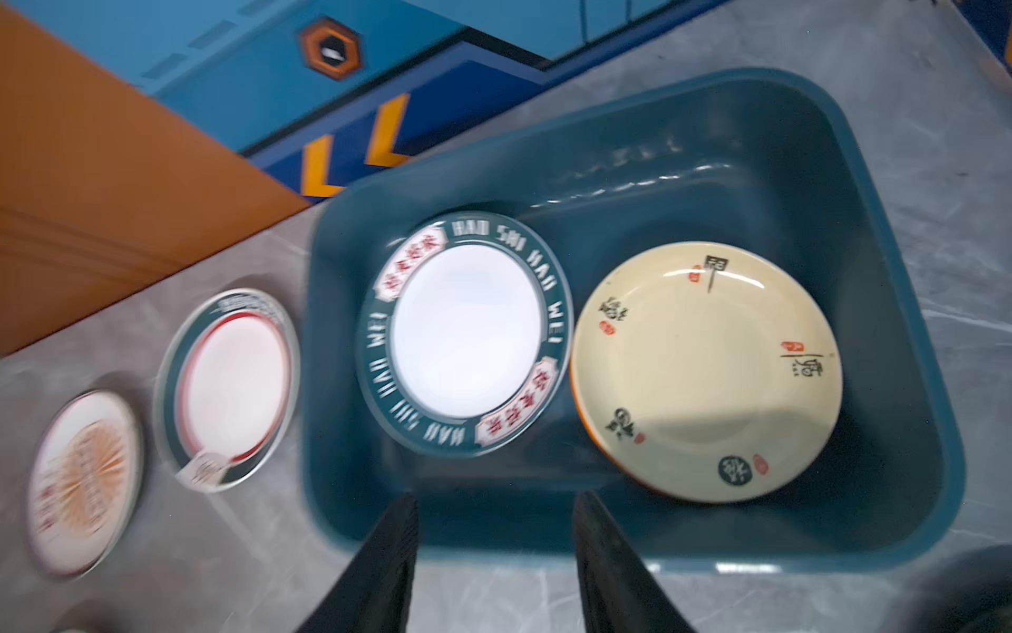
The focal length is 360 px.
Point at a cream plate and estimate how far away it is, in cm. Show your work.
Position in the image: (707, 372)
Edges: (675, 496), (738, 248)
Apparent size = sqrt((738 - 675)**2 + (496 - 248)**2) = 256 px
Physical size ~ 15.2 cm
Depth = focal length * physical size / apparent size = 360 * 15.2 / 256 = 21.4 cm
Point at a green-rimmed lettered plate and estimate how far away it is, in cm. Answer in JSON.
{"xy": [465, 334], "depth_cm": 28.9}
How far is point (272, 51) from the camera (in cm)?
25.8
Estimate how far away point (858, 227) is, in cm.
18.3
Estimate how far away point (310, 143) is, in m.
0.335
